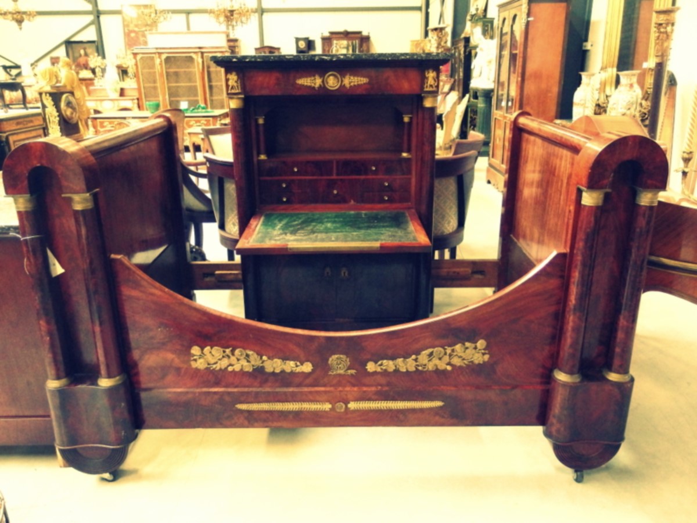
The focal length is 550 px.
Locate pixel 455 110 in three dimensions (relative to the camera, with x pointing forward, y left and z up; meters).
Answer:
(3.90, -0.75, 1.07)

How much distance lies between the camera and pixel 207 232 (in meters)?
4.34

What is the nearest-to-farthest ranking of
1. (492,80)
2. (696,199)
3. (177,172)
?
(696,199) < (177,172) < (492,80)

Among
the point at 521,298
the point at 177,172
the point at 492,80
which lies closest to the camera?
the point at 521,298

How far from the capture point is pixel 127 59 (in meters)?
11.4

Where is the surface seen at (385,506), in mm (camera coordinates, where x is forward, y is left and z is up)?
(1524, -104, -677)

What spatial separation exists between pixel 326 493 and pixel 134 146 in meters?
1.22

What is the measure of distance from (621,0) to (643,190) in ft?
12.3

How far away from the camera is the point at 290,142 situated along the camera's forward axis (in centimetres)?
241

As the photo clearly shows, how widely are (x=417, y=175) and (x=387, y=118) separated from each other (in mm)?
323

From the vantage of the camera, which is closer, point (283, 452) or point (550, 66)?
point (283, 452)

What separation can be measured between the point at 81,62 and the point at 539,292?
44.7 feet

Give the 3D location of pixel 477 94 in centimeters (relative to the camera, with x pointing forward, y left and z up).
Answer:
(755, -176, 229)

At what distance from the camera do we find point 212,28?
12352 millimetres

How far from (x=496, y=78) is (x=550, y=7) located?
3.99 feet

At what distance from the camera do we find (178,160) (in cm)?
223

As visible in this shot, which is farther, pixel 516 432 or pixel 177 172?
pixel 177 172

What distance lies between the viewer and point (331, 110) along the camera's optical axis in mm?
2396

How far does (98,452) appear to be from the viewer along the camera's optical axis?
151cm

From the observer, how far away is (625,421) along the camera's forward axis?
1.50 metres

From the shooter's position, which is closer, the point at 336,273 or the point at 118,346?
the point at 118,346

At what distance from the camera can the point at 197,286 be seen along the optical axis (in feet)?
7.89

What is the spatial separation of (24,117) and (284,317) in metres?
6.28
